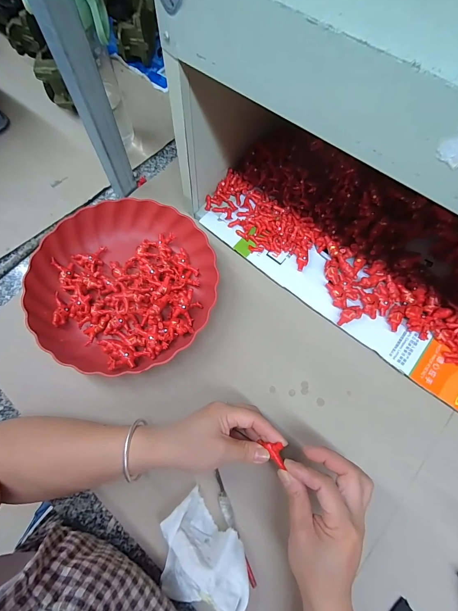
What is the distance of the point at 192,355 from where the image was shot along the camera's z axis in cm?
38.1

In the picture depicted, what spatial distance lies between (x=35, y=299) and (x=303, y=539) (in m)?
0.410

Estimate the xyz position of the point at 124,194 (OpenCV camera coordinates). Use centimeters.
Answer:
(-17.4, -18.1, 46.5)

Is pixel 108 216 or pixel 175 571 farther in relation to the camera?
pixel 108 216

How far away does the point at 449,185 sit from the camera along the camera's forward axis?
0.638 ft

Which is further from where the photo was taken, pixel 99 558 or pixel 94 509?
pixel 94 509

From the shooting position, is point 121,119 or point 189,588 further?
point 121,119

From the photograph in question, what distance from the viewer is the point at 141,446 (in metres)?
0.280

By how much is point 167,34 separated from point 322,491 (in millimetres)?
420

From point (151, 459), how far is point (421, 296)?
1.267 feet

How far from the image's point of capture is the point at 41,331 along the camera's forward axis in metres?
0.352

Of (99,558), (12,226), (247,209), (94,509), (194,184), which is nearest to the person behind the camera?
(99,558)

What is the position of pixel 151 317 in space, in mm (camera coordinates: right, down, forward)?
(-105, 17, 372)

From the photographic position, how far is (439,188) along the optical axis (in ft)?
0.654

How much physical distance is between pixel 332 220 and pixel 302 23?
282mm

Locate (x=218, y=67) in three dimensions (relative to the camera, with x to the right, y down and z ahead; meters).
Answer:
(-0.010, -0.191, 0.236)

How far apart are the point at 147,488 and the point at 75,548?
0.342ft

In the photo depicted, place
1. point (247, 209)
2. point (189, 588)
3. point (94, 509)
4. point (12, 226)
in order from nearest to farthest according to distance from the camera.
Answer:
point (189, 588) < point (94, 509) < point (247, 209) < point (12, 226)

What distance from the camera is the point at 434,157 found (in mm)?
188

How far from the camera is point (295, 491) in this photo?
0.910 ft

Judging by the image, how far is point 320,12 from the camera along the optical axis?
0.581 feet

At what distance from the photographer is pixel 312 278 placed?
0.416m

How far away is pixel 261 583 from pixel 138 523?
15.1 centimetres
